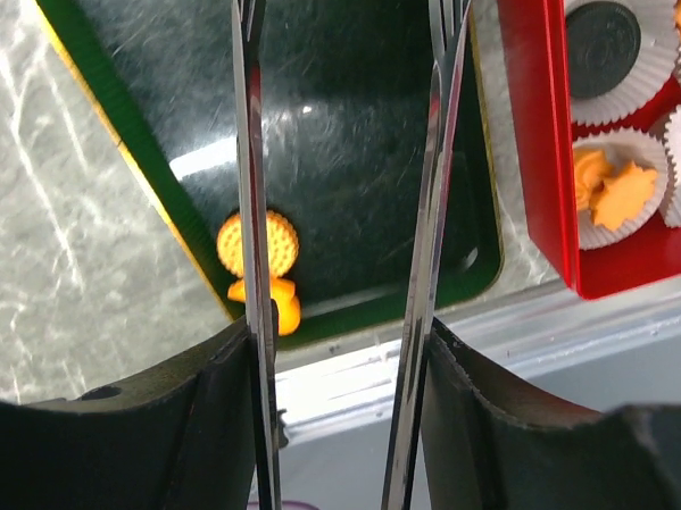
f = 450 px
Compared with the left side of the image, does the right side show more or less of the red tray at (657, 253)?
more
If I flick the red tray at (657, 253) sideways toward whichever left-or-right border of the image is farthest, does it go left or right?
left
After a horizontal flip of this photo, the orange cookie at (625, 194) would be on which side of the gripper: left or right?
left
